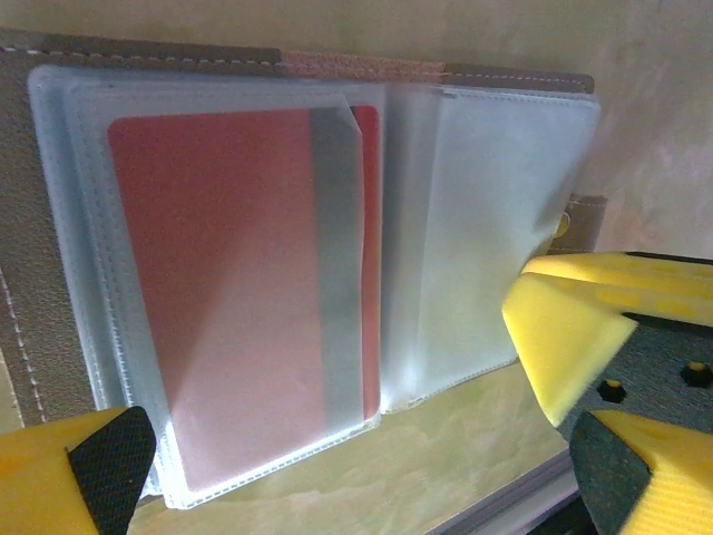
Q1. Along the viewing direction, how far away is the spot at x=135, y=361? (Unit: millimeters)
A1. 89 mm.

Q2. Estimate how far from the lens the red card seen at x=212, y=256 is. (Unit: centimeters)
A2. 8.9 cm.

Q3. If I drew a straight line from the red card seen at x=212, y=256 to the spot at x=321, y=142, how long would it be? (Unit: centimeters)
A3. 3.3 cm.

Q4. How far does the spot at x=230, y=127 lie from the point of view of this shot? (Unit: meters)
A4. 0.083 m.

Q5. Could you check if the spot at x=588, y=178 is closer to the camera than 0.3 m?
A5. Yes.

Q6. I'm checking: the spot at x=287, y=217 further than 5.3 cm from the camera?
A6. Yes.

